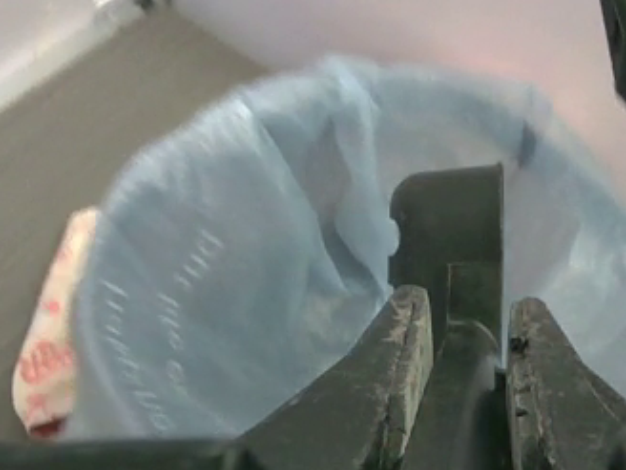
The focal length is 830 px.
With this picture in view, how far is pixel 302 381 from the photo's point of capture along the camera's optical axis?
1.350 feet

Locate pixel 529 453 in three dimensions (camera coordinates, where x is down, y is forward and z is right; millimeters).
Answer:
(20, 75, 20)

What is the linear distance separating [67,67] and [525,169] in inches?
19.55

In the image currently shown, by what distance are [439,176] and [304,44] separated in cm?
64.8

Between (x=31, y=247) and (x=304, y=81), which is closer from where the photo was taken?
(x=304, y=81)

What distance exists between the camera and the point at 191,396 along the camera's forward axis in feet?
1.068

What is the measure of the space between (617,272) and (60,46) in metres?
0.573

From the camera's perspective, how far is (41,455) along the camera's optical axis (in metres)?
0.038

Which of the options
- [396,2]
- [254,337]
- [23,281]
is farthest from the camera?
[396,2]

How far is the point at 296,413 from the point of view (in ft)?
0.296

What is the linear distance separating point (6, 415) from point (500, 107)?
1.238ft

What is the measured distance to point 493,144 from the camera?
401 millimetres

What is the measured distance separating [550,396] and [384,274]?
32.0 centimetres

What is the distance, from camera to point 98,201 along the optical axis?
68.9 cm

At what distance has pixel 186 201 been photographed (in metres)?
0.336

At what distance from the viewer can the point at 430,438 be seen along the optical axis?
0.293 ft

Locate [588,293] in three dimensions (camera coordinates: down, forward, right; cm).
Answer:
(2.8, 37.9, 13.2)

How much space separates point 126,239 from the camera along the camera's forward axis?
319mm

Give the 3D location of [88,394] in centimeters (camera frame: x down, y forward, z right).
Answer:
(5.1, 28.8, -7.0)

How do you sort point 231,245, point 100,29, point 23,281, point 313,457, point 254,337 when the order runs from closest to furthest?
point 313,457 → point 231,245 → point 254,337 → point 23,281 → point 100,29

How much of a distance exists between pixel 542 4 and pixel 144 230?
46.7cm

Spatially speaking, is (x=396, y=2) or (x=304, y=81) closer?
(x=304, y=81)

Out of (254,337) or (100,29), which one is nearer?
(254,337)
